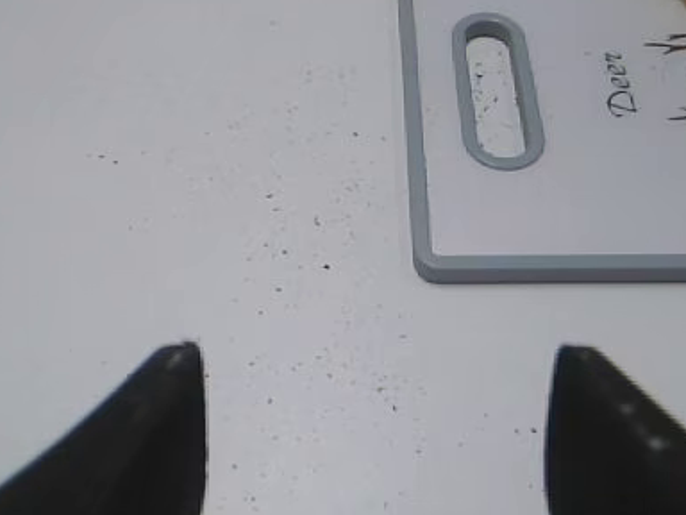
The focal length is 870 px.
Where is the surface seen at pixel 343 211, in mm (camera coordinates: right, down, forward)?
(0, -22, 414)

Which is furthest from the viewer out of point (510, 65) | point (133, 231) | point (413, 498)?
point (510, 65)

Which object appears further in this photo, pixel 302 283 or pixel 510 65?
pixel 510 65

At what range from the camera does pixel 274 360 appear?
0.373 m

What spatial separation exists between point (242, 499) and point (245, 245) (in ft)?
0.377

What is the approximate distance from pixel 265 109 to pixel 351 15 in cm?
8.5

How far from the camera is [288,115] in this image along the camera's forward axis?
449 mm

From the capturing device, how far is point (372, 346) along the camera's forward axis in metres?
0.375

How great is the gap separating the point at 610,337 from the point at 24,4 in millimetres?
368

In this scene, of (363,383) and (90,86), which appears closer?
(363,383)

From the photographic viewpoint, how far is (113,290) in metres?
0.394

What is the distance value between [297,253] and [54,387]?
0.380 feet

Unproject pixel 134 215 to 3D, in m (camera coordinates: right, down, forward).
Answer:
(-0.098, -0.020, 0.416)

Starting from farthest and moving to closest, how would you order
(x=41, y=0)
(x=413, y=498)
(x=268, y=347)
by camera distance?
(x=41, y=0)
(x=268, y=347)
(x=413, y=498)

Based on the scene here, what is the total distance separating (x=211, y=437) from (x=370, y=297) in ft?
0.292

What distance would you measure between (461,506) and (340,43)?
25.6 cm

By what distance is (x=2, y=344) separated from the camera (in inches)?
14.98

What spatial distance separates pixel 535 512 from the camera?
33.6cm

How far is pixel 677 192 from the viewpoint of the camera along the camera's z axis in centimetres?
40.9

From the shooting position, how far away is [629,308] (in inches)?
15.02

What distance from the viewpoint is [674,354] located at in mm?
369

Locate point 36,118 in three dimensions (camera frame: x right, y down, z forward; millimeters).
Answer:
(-157, -71, 451)
